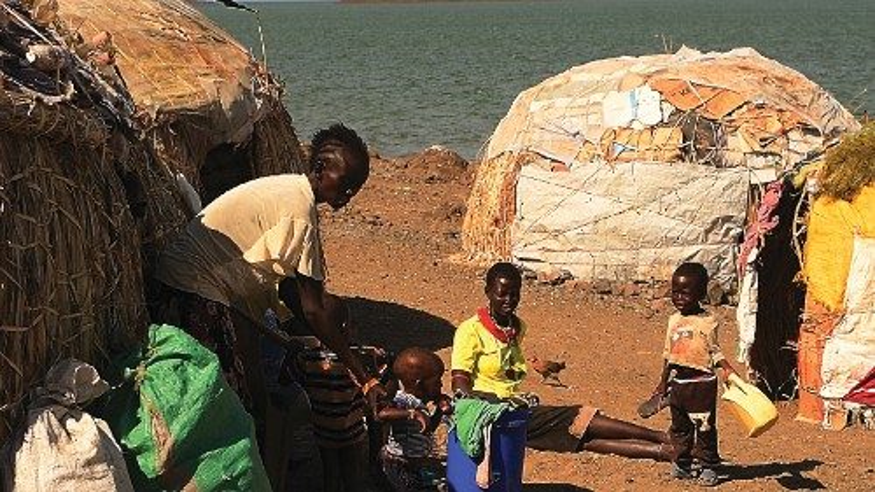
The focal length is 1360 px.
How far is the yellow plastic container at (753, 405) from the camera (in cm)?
600.6
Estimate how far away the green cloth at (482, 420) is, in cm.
505.1
